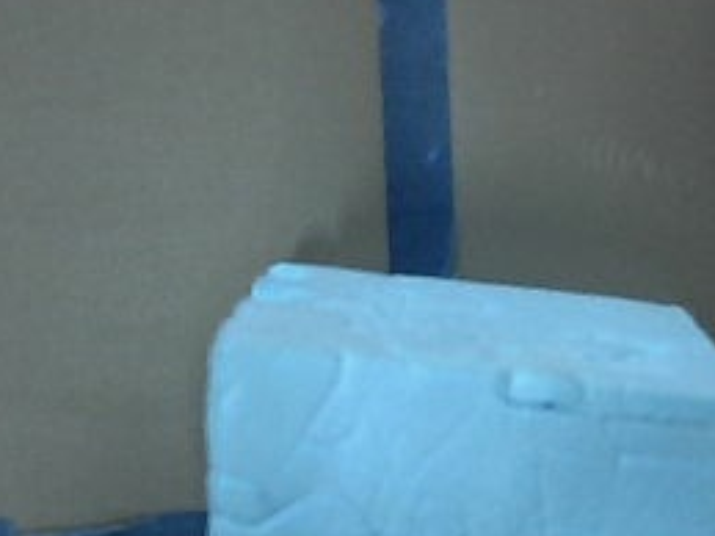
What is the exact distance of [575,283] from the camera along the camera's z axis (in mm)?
187

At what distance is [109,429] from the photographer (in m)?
0.20

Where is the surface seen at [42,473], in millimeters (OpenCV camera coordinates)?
(-47, 31, 196)

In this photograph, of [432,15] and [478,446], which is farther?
[432,15]

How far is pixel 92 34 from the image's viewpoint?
18.6 centimetres

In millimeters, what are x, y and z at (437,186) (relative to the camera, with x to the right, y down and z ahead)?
(12, -12, 186)

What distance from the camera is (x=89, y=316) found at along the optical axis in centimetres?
19.2

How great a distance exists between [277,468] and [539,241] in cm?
6.9

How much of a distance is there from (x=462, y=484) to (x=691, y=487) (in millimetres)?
24

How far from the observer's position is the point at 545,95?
0.601 feet

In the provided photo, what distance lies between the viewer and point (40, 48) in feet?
0.61

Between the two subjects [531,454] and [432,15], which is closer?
[531,454]

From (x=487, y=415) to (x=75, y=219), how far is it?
8.3 centimetres

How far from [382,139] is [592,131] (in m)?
0.03

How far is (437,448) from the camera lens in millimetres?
131

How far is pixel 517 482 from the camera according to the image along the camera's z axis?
13.1 centimetres

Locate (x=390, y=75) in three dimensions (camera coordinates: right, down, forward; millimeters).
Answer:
(5, -28, 184)

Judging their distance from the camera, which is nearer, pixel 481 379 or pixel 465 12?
pixel 481 379

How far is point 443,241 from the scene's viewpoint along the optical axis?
187mm

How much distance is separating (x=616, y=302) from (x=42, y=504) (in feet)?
0.30

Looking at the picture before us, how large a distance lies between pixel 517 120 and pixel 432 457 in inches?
2.68
